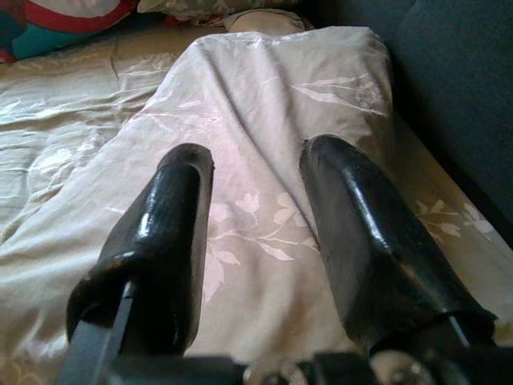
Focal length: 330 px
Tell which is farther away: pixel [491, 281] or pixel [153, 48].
pixel [153, 48]
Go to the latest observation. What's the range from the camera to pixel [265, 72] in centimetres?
45.2
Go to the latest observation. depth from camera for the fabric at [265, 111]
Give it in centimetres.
38.9
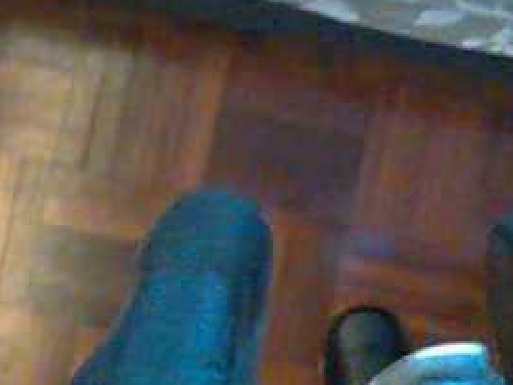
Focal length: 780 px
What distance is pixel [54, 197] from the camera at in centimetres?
67.1
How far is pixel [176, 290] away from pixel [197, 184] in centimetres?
59.6
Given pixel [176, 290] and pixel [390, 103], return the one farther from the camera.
pixel [390, 103]
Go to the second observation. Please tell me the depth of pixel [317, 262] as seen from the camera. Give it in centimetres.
66.5
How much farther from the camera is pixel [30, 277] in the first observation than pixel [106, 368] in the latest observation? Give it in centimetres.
19.8
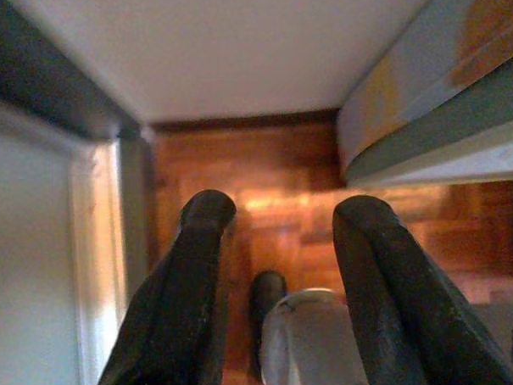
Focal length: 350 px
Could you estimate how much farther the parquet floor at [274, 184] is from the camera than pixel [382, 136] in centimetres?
25.3
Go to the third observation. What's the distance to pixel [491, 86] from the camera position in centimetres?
23.3
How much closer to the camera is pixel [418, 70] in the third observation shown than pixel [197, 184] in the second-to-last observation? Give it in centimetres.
34.8
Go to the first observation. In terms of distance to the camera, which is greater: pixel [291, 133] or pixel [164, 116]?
pixel [164, 116]
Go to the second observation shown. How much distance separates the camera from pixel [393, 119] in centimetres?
65.3
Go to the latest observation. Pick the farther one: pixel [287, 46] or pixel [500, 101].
pixel [287, 46]
